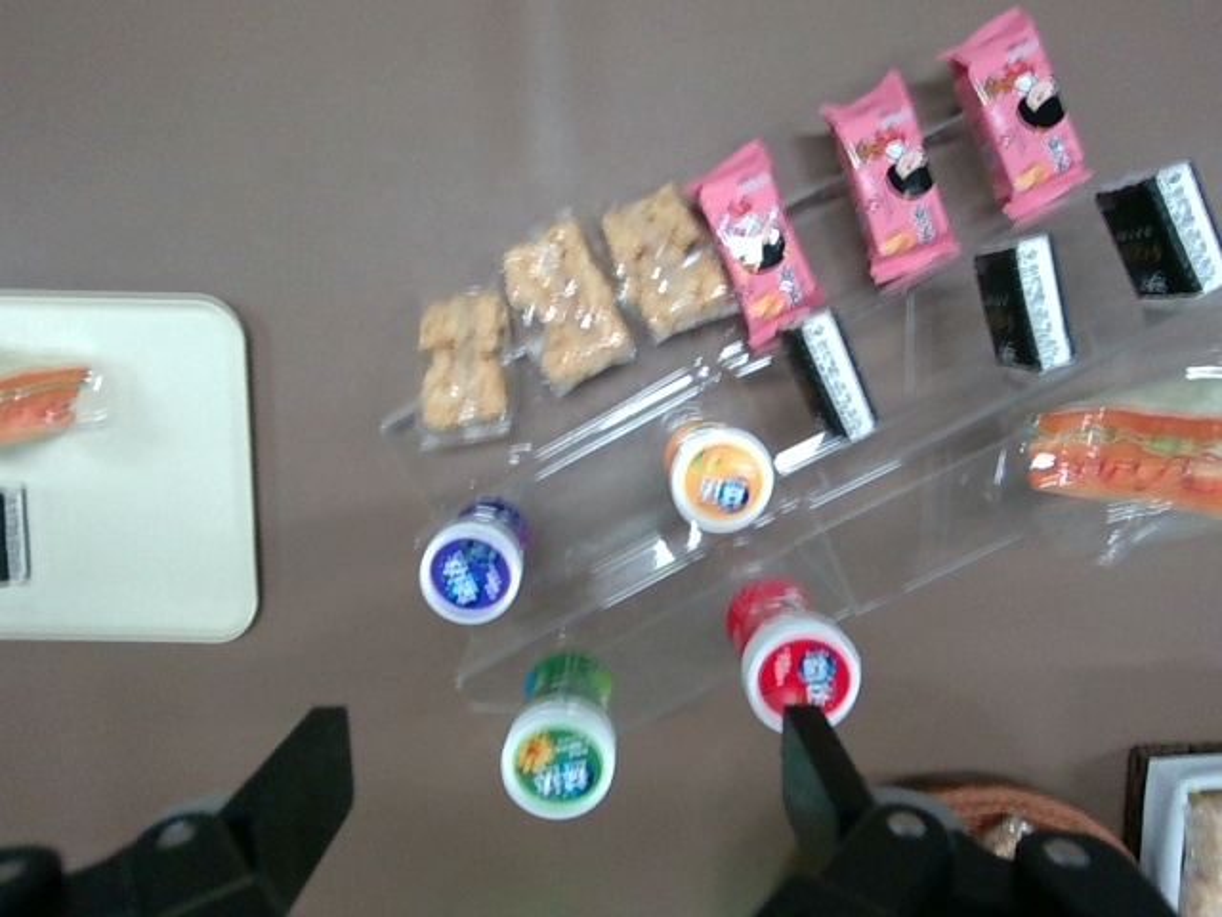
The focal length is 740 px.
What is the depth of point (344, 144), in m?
0.538
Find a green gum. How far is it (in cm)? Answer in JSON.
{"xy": [558, 753], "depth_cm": 35.5}
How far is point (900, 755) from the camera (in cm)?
60.4
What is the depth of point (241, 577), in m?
0.579
